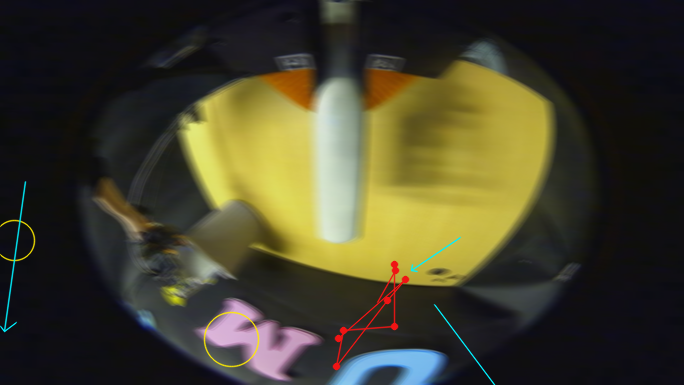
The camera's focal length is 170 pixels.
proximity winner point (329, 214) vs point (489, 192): Point (329, 214).
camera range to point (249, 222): 47.9 centimetres.
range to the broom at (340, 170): 11.9 centimetres.
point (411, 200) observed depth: 32.9 centimetres.
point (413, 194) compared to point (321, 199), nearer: Point (321, 199).
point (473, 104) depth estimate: 18.6 centimetres.
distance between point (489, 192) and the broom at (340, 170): 33.9 centimetres.
